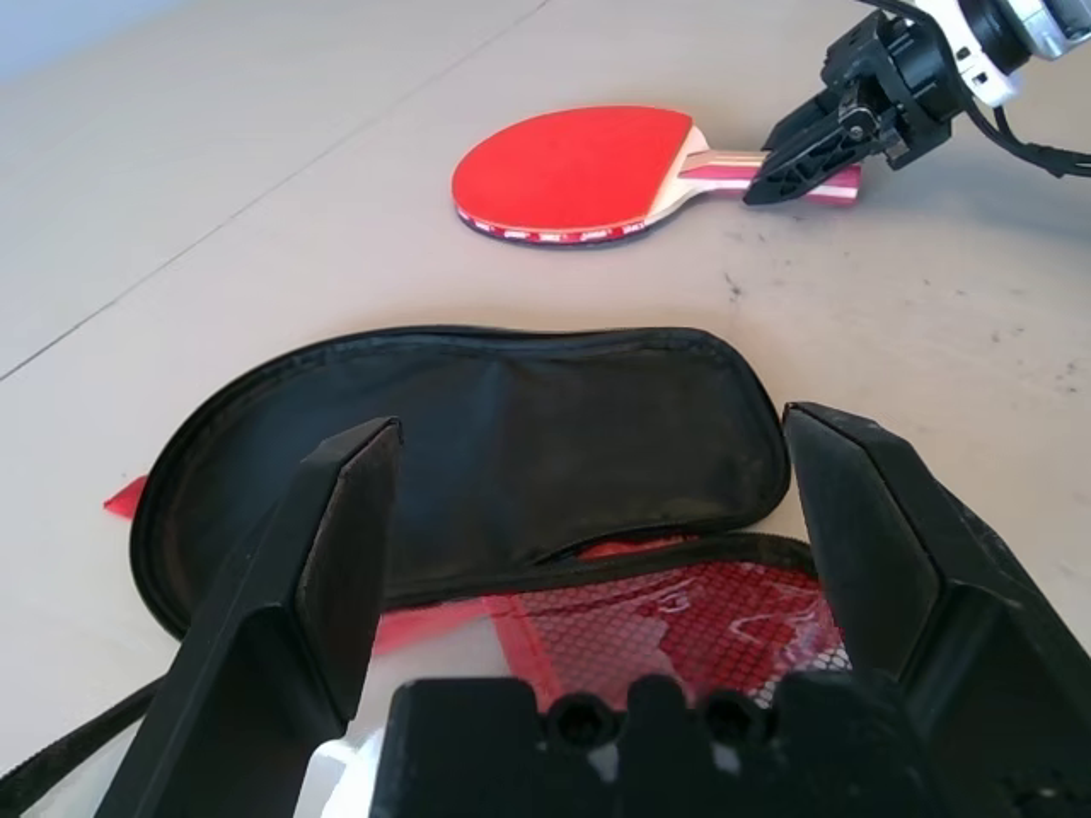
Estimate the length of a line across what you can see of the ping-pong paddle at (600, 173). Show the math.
Physical size ≈ 19.3 cm
Edge pixels: (452, 192), (762, 153)
Size in the image = √((762 - 452)² + (192 - 153)²) = 312 px
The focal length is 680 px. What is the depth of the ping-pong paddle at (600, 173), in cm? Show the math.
Distance = focal length × physical size / size in the image = 680 × 19.3 / 312 = 42.1 cm
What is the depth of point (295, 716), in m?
0.08
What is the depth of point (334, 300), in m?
0.39
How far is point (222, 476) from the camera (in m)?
0.29
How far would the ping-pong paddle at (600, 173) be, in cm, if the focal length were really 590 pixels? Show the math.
Distance = focal length × physical size / size in the image = 590 × 19.3 / 312 = 36.5 cm
